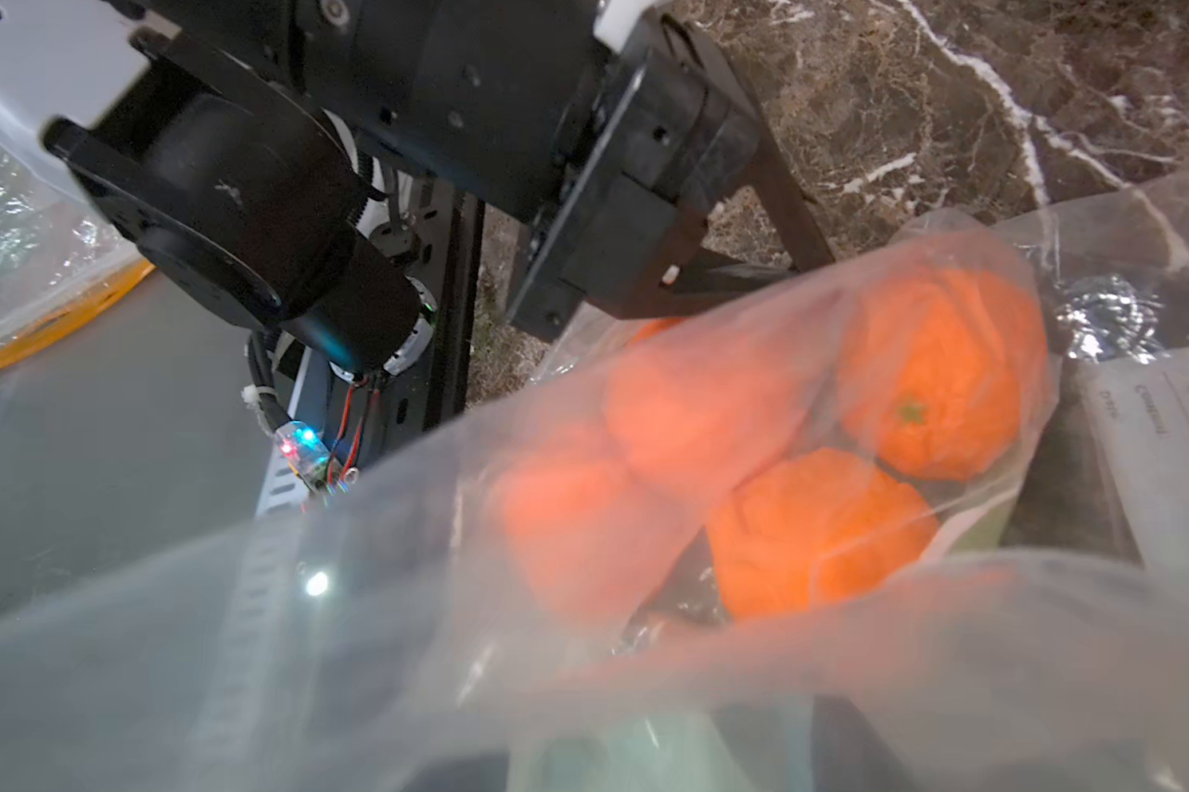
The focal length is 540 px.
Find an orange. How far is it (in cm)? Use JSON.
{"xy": [820, 527], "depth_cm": 16.7}
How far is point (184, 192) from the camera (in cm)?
20.2
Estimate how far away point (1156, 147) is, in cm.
23.6
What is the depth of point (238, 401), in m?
0.36
